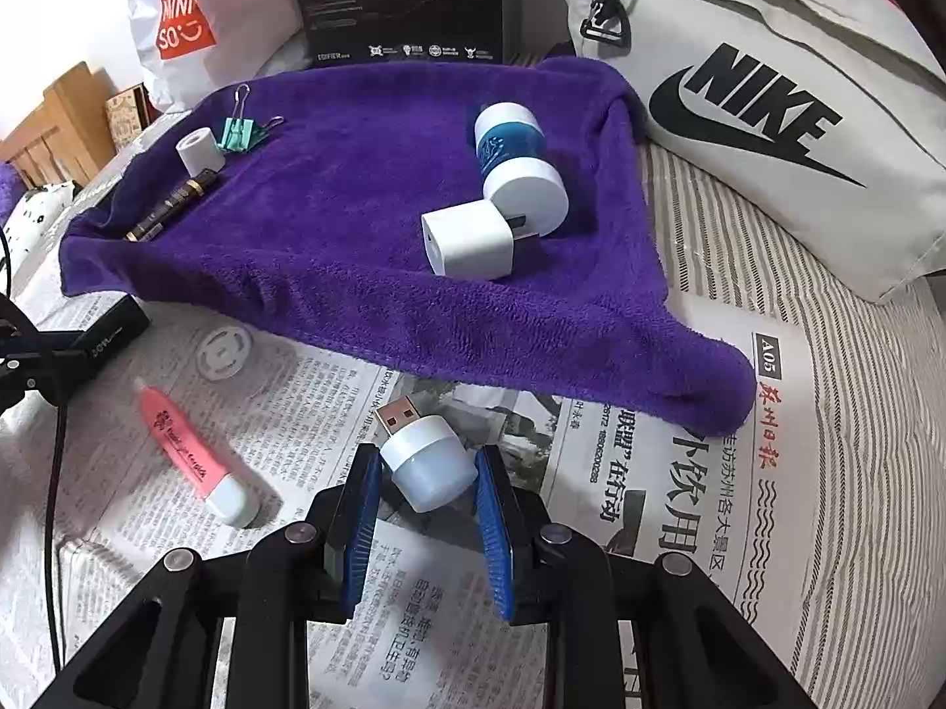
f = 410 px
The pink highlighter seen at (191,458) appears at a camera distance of 12.6 centimetres.
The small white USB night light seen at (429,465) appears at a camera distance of 10.8 centimetres.
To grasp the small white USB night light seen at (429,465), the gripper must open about 2.1 centimetres.
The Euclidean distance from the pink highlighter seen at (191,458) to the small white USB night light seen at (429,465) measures 8.9 centimetres.
